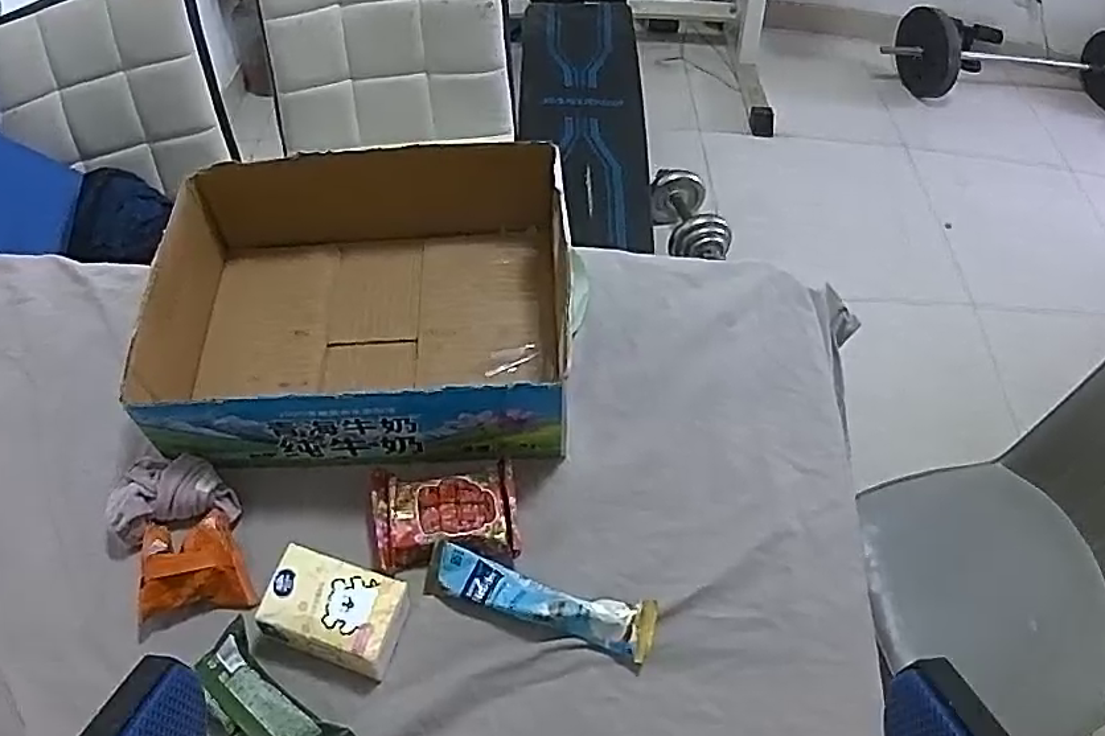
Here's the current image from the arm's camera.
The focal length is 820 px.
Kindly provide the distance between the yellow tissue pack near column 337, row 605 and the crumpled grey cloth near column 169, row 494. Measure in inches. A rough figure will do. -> 7 in
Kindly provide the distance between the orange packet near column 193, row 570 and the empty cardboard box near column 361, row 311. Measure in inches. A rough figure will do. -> 11 in
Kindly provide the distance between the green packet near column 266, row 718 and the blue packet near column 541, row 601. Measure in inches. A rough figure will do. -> 8 in
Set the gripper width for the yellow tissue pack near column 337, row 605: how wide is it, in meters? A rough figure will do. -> 0.07 m
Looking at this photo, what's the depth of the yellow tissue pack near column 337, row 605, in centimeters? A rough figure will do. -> 54 cm
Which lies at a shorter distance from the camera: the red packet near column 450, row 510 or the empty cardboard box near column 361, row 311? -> the red packet
